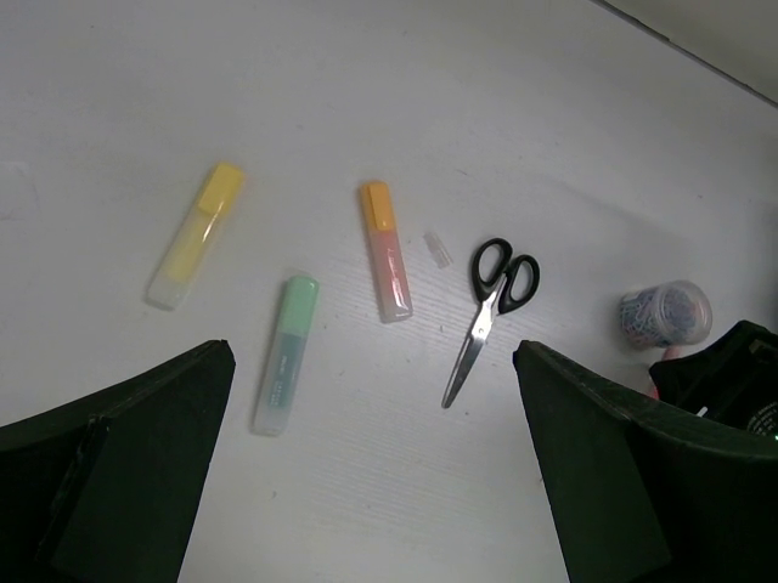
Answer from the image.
[request] the yellow highlighter @ <195, 237>, width
Measure in centimetres. A rough figure will do.
[reply] Approximately 2 centimeters.
[request] Length of the green highlighter @ <286, 354>, in centimetres? A rough figure will do.
[reply] Approximately 12 centimeters.
[request] How long would the orange highlighter @ <387, 252> be if I held it up to a ruler, in centimetres? A rough figure will do.
[reply] Approximately 12 centimeters.
[request] The length of the yellow highlighter @ <195, 237> is what, in centimetres? A rough figure will do.
[reply] Approximately 12 centimeters.
